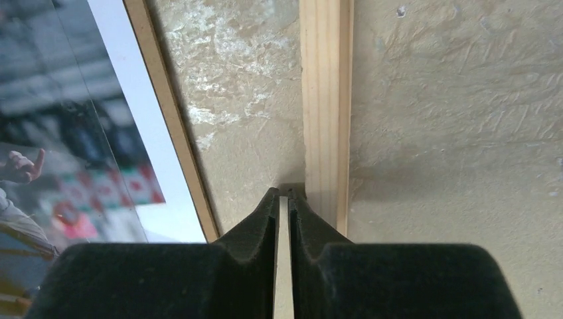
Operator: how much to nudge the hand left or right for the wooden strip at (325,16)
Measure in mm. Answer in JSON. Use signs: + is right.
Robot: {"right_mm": 17}
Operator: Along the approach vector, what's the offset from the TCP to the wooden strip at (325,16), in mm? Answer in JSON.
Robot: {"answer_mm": 33}
